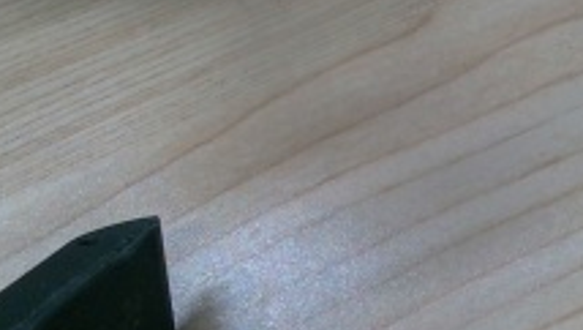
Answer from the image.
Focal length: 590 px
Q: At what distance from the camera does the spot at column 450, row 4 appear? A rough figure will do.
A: Approx. 17 centimetres
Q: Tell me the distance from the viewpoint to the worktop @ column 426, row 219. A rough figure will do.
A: Approx. 14 centimetres
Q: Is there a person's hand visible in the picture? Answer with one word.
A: No
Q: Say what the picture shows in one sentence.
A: A close-up of a pale wood-grain surface with a dark, angular gripper part poking in at the bottom left.
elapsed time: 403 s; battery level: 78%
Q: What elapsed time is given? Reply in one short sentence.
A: The elapsed time is 403 s.
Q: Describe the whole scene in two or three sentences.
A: A light wooden surface with brownish grain lines running diagonally fills nearly the whole view. A dark, pointed piece, likely a gripper finger, enters from the bottom-left corner. Soft light reflects off the wood near the bottom, and no other objects are on the surface.
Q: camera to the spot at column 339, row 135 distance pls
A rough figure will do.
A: Approx. 15 centimetres
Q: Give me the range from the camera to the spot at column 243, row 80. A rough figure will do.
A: Approx. 17 centimetres
